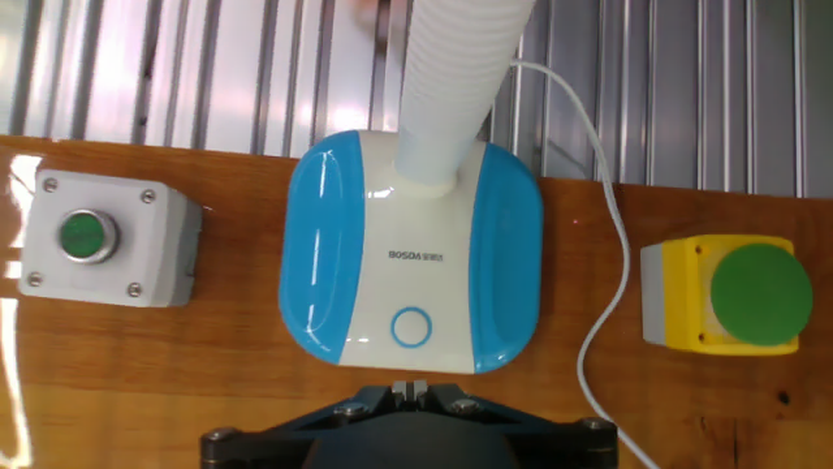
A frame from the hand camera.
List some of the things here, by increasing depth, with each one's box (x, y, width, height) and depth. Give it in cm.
- blue and white lamp: [280, 0, 263, 374]; 37.4 cm
- white cable: [0, 298, 33, 171]; 38.1 cm

